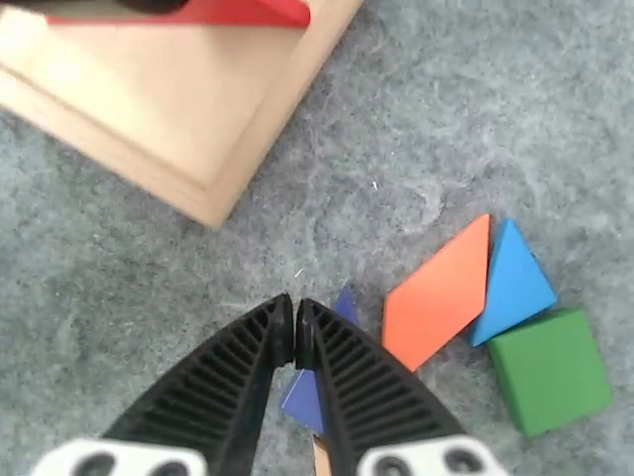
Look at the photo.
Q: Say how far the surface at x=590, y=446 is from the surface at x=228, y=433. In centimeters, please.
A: 15.1cm
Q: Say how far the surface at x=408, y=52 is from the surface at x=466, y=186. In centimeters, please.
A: 5.6cm
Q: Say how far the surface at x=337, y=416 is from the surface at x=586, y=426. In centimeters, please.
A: 13.1cm
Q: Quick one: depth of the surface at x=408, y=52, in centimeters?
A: 17.1cm
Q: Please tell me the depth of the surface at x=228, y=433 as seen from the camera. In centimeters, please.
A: 8.0cm
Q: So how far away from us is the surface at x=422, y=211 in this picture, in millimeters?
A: 168mm
